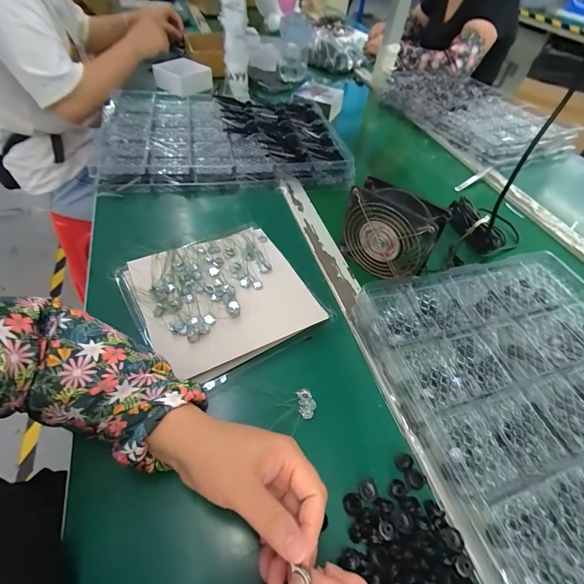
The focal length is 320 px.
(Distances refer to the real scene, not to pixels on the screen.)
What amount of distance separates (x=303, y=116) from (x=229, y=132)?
18.6 centimetres

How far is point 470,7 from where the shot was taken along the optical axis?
117.1 centimetres

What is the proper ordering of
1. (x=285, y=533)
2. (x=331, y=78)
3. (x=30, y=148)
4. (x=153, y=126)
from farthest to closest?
(x=331, y=78) → (x=30, y=148) → (x=153, y=126) → (x=285, y=533)

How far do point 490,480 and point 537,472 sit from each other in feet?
0.157

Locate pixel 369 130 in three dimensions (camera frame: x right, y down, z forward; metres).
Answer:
(0.273, -0.571, 1.139)

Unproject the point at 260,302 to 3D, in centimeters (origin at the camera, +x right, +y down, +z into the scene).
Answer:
(-3.7, 1.2, 38.9)

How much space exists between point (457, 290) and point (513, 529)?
0.808ft

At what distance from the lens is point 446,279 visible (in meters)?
0.407

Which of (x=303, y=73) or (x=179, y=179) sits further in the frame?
(x=303, y=73)

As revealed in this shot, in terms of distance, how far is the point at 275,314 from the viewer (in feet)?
1.236

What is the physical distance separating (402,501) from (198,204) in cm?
50.5

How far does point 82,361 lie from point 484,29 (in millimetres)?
1453

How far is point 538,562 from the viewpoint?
23.8 centimetres

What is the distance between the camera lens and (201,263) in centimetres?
42.0

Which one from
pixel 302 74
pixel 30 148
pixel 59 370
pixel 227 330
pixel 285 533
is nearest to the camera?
pixel 285 533

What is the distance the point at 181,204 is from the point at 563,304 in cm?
57.8

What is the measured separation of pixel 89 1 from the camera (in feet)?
3.926

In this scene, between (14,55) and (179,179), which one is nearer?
(179,179)

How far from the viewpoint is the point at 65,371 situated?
261 mm

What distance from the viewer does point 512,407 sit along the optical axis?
31.5 cm

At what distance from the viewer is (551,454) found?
29.1 cm

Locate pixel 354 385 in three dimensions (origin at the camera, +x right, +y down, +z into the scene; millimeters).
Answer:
(68, 102, 352)

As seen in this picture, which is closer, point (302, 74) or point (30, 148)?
point (30, 148)
